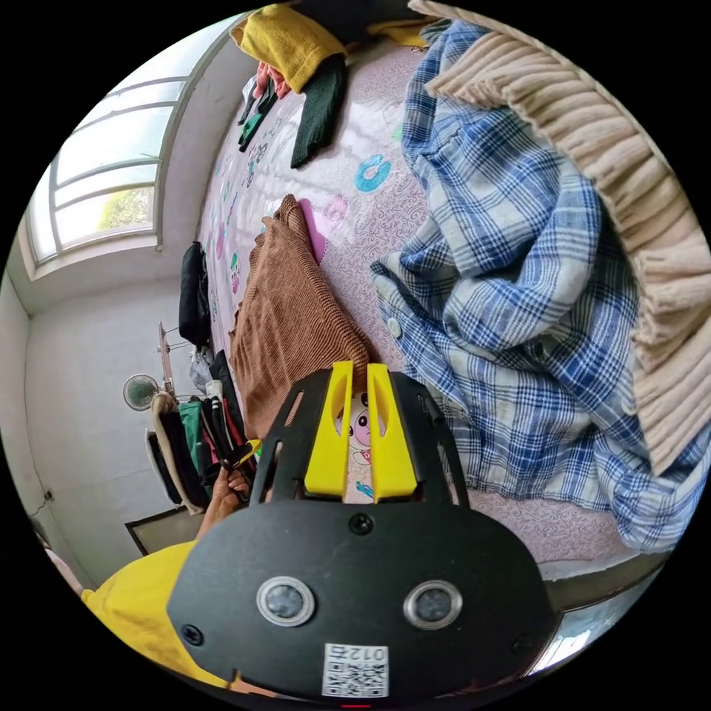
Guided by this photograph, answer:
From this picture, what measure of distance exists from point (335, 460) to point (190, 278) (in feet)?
4.310

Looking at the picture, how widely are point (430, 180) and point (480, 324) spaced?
8.6cm

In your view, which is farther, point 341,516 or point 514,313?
point 514,313

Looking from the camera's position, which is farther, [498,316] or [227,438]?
[227,438]

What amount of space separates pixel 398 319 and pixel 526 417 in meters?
0.097

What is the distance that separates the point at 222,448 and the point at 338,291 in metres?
0.699

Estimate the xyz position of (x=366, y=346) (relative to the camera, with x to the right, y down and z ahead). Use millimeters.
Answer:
(12, -13, 187)

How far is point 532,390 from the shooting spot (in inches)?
3.21

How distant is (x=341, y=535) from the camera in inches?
1.62

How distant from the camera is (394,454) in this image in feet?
0.225

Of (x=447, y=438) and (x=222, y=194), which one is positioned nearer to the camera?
(x=447, y=438)

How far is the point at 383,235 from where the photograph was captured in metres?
0.151

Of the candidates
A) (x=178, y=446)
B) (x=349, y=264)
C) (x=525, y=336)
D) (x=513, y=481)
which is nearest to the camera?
(x=525, y=336)

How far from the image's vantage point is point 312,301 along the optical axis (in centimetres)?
18.8

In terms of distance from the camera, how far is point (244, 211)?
0.389 meters

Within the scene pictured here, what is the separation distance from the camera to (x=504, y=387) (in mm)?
92

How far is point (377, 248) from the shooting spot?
15.7cm

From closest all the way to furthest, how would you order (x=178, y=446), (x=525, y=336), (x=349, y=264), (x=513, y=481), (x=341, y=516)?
(x=341, y=516)
(x=525, y=336)
(x=513, y=481)
(x=349, y=264)
(x=178, y=446)

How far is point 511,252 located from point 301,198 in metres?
0.264

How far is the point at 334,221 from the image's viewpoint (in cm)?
18.6

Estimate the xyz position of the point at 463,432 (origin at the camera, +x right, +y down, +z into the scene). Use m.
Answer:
(0.075, 0.049, 0.126)

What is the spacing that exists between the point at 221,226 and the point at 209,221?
19.08 inches

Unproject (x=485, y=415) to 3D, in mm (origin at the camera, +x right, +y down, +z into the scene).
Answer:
(82, 33, 111)
